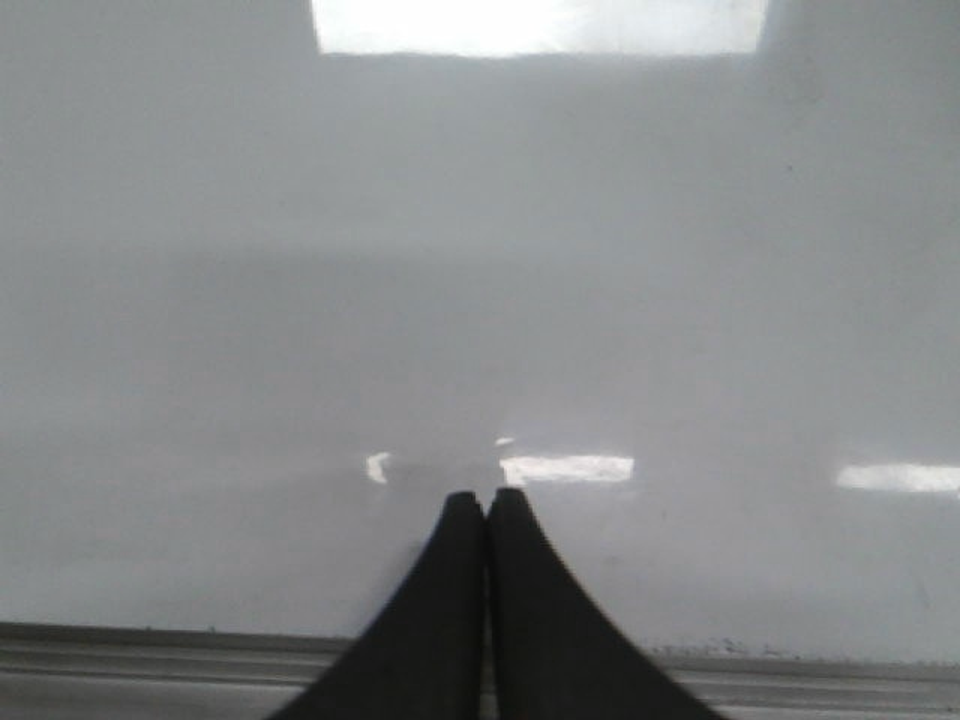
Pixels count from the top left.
Along the approach vector, what's the offset from the TCP to the board at pixel 480,300?
Around 4.3 centimetres.
How far is the board at pixel 480,300 laterally from where the fingertips are?
Left: 0.1 centimetres.
How far vertically does the board at pixel 480,300 sit from the gripper's forward line, in the gripper's own frame?
Up: 2.7 centimetres.
